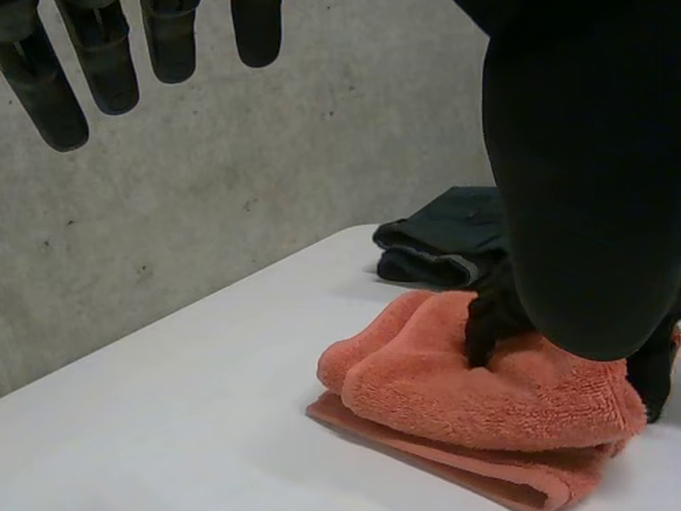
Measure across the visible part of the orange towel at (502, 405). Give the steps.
True size: about 19.0 cm
Opposite edges: (354, 338), (612, 455)
Apparent size = sqrt((612 - 354)^2 + (455 - 338)^2) = 283 px
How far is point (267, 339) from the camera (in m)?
0.60
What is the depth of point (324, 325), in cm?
60.6
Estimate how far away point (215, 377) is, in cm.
54.5
